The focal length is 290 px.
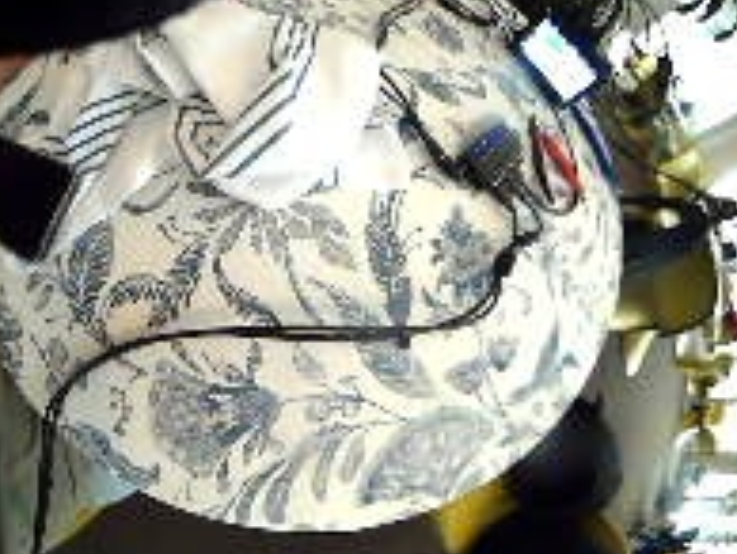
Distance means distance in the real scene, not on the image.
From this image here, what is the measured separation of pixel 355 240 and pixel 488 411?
190mm

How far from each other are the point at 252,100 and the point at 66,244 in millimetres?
165

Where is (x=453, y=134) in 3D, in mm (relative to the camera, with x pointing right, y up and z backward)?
(86, 137, -258)

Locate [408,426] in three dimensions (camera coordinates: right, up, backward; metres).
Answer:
(0.033, -0.115, -0.206)

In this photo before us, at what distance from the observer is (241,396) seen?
16.8 cm

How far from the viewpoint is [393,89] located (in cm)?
22.9

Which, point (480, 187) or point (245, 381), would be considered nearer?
point (245, 381)

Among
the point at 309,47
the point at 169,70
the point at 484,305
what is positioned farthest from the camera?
the point at 484,305

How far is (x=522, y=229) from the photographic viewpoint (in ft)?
0.896

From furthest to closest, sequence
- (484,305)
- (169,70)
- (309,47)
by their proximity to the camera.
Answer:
(484,305) → (309,47) → (169,70)

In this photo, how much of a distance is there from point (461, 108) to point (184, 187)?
27.5 centimetres

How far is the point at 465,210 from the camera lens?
0.819 ft

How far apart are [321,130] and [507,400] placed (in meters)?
0.275

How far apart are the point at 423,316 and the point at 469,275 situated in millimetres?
58

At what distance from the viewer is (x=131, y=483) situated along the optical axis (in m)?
0.128

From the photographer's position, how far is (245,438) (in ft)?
0.539

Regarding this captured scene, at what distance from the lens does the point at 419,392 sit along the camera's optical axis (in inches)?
8.39

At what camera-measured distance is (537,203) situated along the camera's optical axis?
282mm

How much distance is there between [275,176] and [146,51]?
0.123m

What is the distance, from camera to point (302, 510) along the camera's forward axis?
170 millimetres

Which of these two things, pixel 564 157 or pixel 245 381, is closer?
pixel 245 381

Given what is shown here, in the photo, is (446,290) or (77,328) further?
(446,290)

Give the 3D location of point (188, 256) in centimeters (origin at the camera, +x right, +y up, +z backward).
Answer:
(-11.7, 1.3, -16.4)
